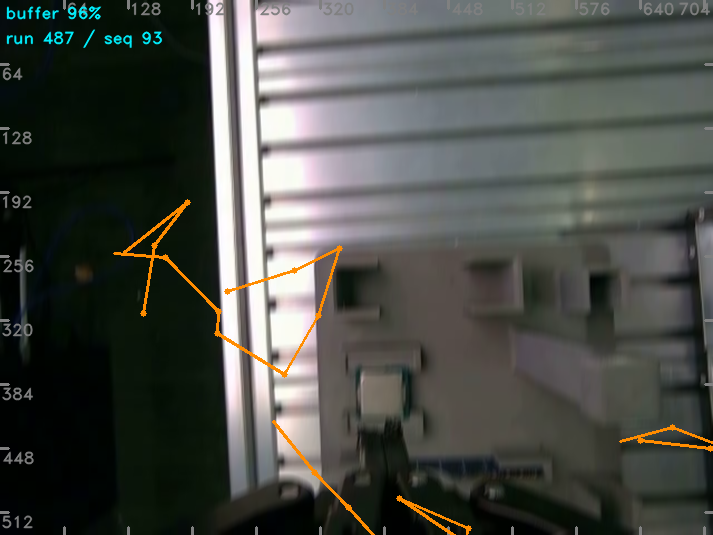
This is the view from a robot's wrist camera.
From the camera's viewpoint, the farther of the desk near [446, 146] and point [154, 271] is point [154, 271].
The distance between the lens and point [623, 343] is 0.328m.
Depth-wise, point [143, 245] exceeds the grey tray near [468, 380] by 0.902m.
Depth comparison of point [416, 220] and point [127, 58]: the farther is point [127, 58].
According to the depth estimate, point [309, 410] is 0.337m from the camera.
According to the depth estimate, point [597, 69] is 0.335m from the camera.
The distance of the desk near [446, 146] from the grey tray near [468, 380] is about 0.178m.
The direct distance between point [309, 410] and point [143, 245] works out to 1.068m.
